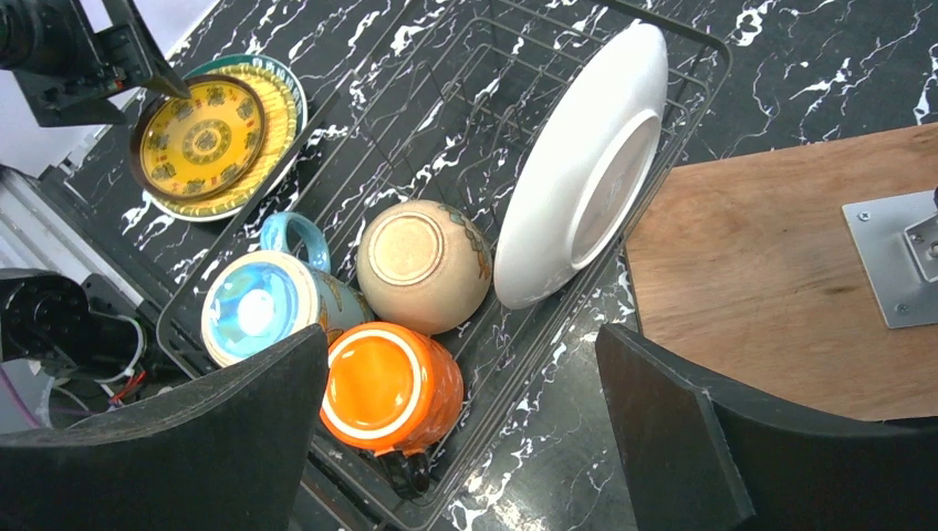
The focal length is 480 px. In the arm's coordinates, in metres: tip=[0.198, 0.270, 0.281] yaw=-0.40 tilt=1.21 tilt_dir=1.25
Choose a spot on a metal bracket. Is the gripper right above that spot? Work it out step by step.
Metal bracket: pixel (894, 221)
Going straight down, the gripper lands at: (530, 394)
Error right in the picture ≈ 0.288 m
Error up in the picture ≈ 0.117 m
Picture right, in the arm's axes = (cos(yaw), sin(yaw)) = (cos(-0.40), sin(-0.40)) = (0.921, -0.389)
Picture up, in the arm's axes = (-sin(yaw), cos(yaw)) = (0.389, 0.921)
Move = error right × picture right + error up × picture up = 0.288 × (0.921, -0.389) + 0.117 × (0.389, 0.921) = (0.311, -0.004) m
New position = tip + move = (0.198, 0.270) + (0.311, -0.004) = (0.509, 0.266) m
Length of the move = √(0.311² + (-0.004)²) = 0.311 m
Lined up (within 0.02 m)? 0.311 ≥ 0.02, so no
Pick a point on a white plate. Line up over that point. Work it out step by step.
White plate: pixel (587, 165)
Going straight down, the gripper lands at: (530, 394)
Error right in the picture ≈ 0.051 m
Error up in the picture ≈ 0.106 m
Picture right, in the arm's axes = (cos(yaw), sin(yaw)) = (cos(-0.40), sin(-0.40)) = (0.921, -0.389)
Picture up, in the arm's axes = (-sin(yaw), cos(yaw)) = (0.389, 0.921)
Move = error right × picture right + error up × picture up = 0.051 × (0.921, -0.389) + 0.106 × (0.389, 0.921) = (0.088, 0.078) m
New position = tip + move = (0.198, 0.270) + (0.088, 0.078) = (0.286, 0.348) m
Length of the move = √(0.088² + 0.078²) = 0.118 m
Lined up before moving (within 0.02 m)? 0.118 ≥ 0.02, so no
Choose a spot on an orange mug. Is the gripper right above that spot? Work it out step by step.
Orange mug: pixel (392, 401)
Going straight down, the gripper lands at: (530, 394)
Error right in the picture ≈ -0.079 m
Error up in the picture ≈ -0.010 m
Picture right, in the arm's axes = (cos(yaw), sin(yaw)) = (cos(-0.40), sin(-0.40)) = (0.921, -0.389)
Picture up, in the arm's axes = (-sin(yaw), cos(yaw)) = (0.389, 0.921)
Move = error right × picture right + error up × picture up = -0.079 × (0.921, -0.389) + (-0.010) × (0.389, 0.921) = (-0.077, 0.022) m
New position = tip + move = (0.198, 0.270) + (-0.077, 0.022) = (0.121, 0.292) m
Length of the move = √((-0.077)² + 0.022²) = 0.080 m
Lined up (within 0.02 m)? 0.080 ≥ 0.02, so no
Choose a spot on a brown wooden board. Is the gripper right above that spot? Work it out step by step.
Brown wooden board: pixel (753, 292)
Going straight down, the gripper lands at: (530, 394)
Error right in the picture ≈ 0.180 m
Error up in the picture ≈ 0.071 m
Picture right, in the arm's axes = (cos(yaw), sin(yaw)) = (cos(-0.40), sin(-0.40)) = (0.921, -0.389)
Picture up, in the arm's axes = (-sin(yaw), cos(yaw)) = (0.389, 0.921)
Move = error right × picture right + error up × picture up = 0.180 × (0.921, -0.389) + 0.071 × (0.389, 0.921) = (0.193, -0.005) m
New position = tip + move = (0.198, 0.270) + (0.193, -0.005) = (0.391, 0.265) m
Length of the move = √(0.193² + (-0.005)²) = 0.193 m
Lined up (within 0.02 m)? 0.193 ≥ 0.02, so no
